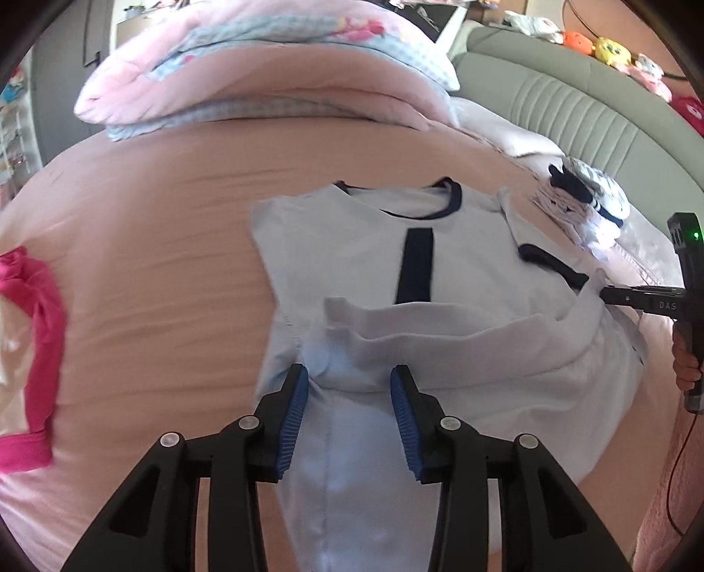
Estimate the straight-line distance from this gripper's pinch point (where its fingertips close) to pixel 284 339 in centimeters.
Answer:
4.1

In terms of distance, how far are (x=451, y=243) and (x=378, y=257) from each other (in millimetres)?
78

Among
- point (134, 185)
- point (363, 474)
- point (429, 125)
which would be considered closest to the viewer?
point (363, 474)

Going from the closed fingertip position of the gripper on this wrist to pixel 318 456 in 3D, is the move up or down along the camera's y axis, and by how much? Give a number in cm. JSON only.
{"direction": "down", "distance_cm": 3.6}

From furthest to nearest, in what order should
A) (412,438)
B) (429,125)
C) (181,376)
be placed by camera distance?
1. (429,125)
2. (181,376)
3. (412,438)

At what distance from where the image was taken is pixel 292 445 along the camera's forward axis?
83 millimetres

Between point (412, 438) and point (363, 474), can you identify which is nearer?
point (412, 438)

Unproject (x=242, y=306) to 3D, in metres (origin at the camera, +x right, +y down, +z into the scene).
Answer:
(-0.070, 0.003, 0.169)

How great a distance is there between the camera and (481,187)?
1.228 ft

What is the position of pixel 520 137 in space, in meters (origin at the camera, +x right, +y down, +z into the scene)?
(0.561, -0.535, 0.628)

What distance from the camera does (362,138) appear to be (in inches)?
17.24

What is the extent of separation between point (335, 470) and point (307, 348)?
0.209 ft

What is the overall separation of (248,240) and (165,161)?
0.296 metres

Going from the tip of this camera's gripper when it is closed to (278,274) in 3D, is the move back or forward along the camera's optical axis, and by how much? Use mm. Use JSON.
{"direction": "forward", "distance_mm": 45}

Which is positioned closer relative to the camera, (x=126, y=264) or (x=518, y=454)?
(x=518, y=454)

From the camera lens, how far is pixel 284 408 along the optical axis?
86 mm

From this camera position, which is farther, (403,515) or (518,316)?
(518,316)

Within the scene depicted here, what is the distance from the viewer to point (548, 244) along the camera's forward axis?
0.262m

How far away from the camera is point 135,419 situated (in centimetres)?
10.6

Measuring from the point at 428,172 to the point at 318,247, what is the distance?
278 millimetres

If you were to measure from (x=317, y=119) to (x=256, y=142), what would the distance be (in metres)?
0.215

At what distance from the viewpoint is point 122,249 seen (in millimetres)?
189

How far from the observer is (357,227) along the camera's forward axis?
21.0cm

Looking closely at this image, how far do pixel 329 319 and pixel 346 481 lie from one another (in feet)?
0.278

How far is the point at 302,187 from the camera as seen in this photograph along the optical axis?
0.283 metres

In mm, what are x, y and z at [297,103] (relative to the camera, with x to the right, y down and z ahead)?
(-115, -450, 488)

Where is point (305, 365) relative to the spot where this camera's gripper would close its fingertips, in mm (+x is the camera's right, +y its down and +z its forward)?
(-22, -2, 5)
